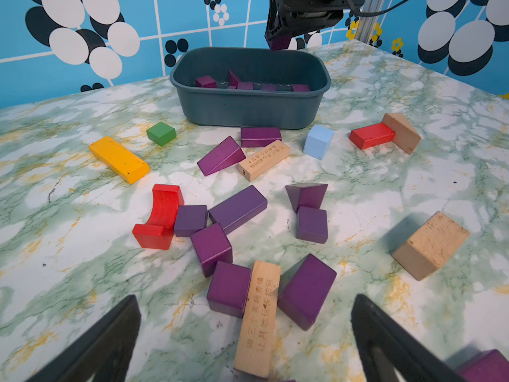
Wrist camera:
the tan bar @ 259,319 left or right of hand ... right
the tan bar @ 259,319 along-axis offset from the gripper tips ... 0.044 m
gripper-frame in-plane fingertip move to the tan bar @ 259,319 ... right: 0.014 m / down: 0.079 m
